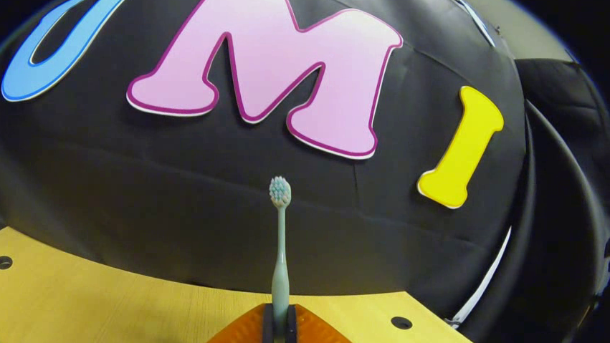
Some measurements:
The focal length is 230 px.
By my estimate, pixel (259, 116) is 29.0 cm from the camera.
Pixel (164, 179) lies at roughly 27.8 cm from the camera.
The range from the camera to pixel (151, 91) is 23.1 cm.
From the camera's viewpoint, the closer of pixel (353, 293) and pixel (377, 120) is pixel (377, 120).
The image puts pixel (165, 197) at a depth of 28.6 cm.
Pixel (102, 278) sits 25.0 cm from the camera.
